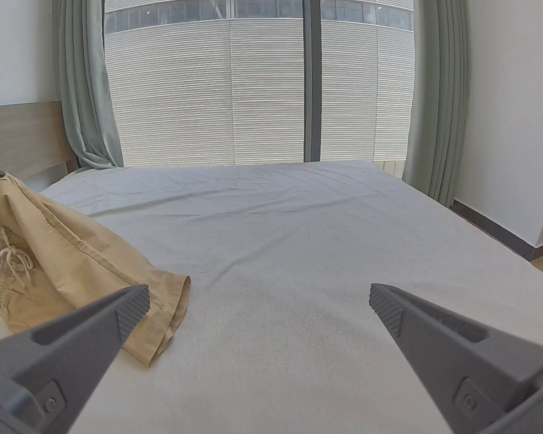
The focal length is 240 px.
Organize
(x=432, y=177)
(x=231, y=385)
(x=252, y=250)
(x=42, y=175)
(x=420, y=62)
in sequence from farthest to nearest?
(x=432, y=177) → (x=420, y=62) → (x=42, y=175) → (x=252, y=250) → (x=231, y=385)

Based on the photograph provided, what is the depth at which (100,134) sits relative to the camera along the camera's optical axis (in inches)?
48.32

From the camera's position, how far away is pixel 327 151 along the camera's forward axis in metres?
1.52

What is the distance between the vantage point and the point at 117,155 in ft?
4.50

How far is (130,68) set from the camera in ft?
3.91

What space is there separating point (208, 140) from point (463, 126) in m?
1.88

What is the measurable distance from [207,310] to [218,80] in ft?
4.54

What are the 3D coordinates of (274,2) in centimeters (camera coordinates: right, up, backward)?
(3.7, 136.9, -113.7)

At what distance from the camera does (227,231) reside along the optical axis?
72.3cm

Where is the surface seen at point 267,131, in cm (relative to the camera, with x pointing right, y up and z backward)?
(-2.8, 57.3, -152.3)

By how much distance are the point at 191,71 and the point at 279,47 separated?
602mm

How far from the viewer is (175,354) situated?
14.43 inches

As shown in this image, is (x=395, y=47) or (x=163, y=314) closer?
(x=163, y=314)

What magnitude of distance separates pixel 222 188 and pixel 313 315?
755mm

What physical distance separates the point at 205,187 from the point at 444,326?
1070 millimetres

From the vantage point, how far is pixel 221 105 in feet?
4.61

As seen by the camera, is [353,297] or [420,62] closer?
[353,297]

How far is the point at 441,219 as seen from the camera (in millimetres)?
740

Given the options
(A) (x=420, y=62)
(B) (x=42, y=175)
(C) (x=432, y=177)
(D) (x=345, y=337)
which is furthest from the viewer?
(C) (x=432, y=177)

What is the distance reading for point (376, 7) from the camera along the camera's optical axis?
112.1 cm

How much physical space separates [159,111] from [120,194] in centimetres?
72.1

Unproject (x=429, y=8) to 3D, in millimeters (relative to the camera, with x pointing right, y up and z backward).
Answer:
(1098, 1305, -1002)

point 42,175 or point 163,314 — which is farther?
point 42,175
